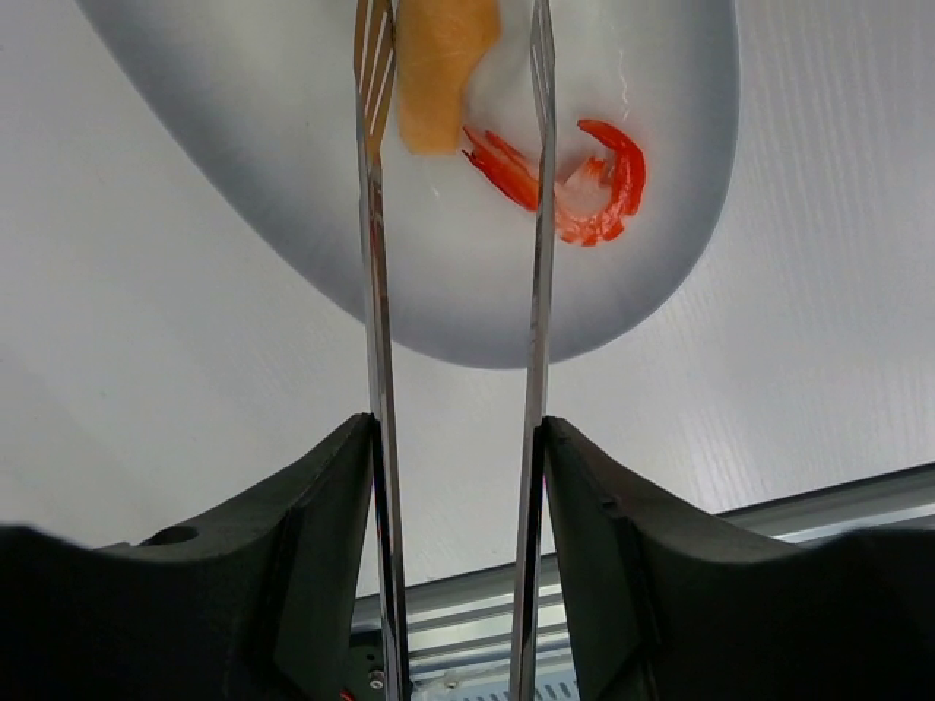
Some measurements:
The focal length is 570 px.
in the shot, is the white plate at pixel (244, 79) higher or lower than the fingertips Higher
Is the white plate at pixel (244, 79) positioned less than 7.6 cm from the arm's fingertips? No
